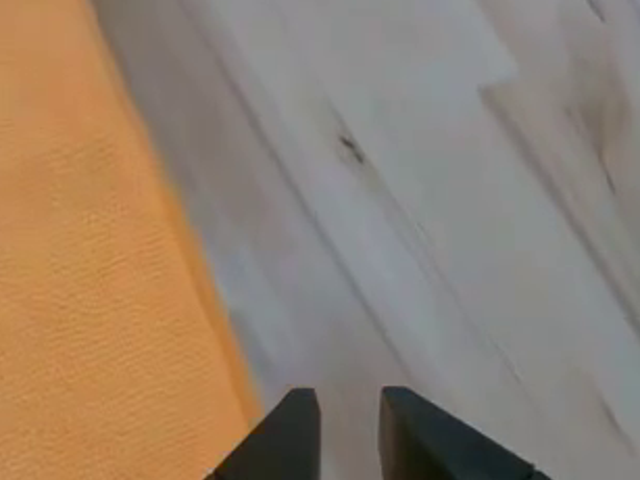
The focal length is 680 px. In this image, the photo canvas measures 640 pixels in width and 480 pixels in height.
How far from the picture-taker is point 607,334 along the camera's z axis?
8.85 inches

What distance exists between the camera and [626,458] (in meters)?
0.212

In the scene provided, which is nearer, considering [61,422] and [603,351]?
[61,422]

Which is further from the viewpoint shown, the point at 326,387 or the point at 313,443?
the point at 326,387

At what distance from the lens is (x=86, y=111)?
200 millimetres

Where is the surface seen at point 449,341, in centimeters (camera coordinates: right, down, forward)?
(4.0, 3.2, 21.1)

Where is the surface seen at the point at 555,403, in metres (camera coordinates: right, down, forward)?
(0.073, 0.051, 0.212)

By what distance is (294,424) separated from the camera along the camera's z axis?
8.7 cm

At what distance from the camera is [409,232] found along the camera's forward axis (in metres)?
0.220

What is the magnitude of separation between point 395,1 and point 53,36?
11.7cm

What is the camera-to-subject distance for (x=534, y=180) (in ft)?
0.781

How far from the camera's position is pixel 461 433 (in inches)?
3.37

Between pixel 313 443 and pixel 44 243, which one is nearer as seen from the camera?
pixel 313 443

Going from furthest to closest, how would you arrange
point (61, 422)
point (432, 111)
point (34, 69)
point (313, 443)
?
point (432, 111)
point (34, 69)
point (61, 422)
point (313, 443)

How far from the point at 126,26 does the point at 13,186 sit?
2.67 inches

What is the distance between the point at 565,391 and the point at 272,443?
0.524 ft

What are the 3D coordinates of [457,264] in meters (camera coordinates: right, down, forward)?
(0.044, 0.008, 0.221)

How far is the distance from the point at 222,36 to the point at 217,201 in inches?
2.30

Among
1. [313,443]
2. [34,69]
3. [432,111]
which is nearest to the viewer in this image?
[313,443]

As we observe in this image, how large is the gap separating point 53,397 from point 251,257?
0.228ft

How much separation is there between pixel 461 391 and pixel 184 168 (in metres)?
0.109

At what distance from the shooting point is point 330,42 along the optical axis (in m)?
0.237

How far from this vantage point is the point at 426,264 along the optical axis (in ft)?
0.715
